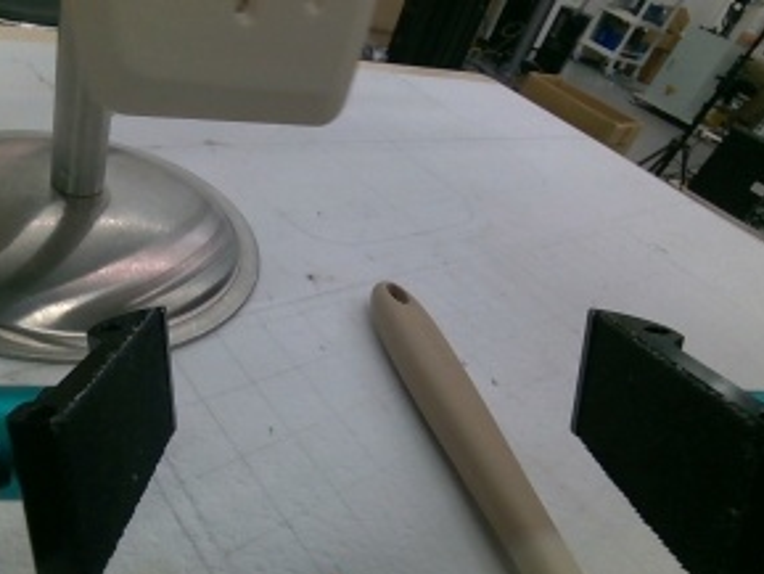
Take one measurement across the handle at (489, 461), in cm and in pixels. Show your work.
Real size ≈ 1.8 cm
Endpoints: (461, 478), (509, 450)
Apparent size = √((509 - 461)² + (478 - 450)²) = 56 px
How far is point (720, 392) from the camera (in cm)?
7.4
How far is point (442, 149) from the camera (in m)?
0.464
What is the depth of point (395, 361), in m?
0.226
